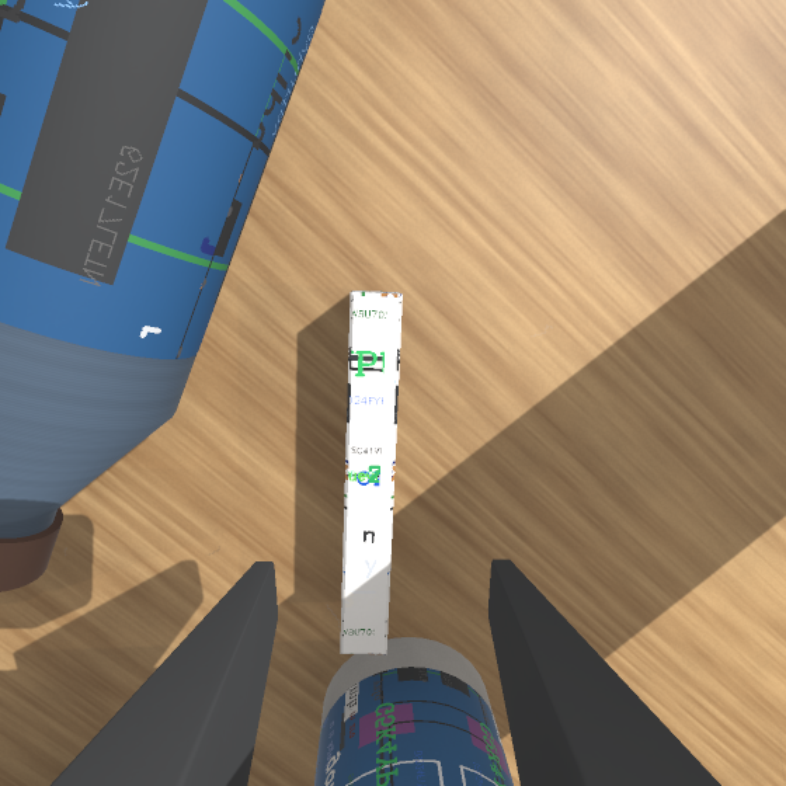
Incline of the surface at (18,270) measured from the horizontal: 9 deg
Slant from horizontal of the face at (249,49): 58 deg
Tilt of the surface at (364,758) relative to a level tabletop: 90 deg
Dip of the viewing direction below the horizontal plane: 79 deg
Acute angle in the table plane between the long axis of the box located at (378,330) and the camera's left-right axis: 88 deg
